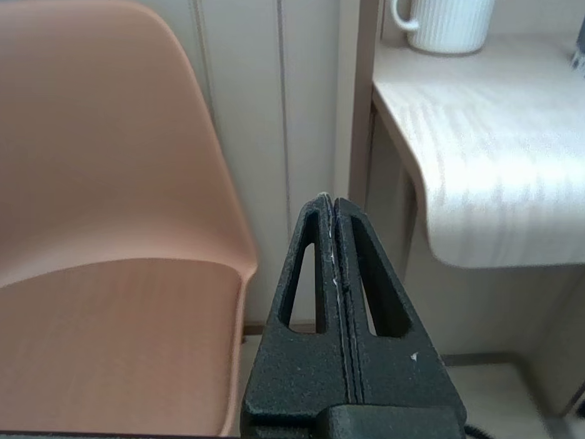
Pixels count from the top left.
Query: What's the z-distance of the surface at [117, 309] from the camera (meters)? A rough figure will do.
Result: 0.55 meters
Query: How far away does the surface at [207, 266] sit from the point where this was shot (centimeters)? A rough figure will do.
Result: 61 centimeters
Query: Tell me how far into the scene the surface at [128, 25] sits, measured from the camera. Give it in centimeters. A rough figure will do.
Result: 46 centimeters
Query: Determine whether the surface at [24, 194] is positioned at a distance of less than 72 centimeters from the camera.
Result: yep
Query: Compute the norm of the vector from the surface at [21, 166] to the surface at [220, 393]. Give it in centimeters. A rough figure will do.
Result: 38 centimeters
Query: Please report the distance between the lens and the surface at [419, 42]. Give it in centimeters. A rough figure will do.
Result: 49 centimeters
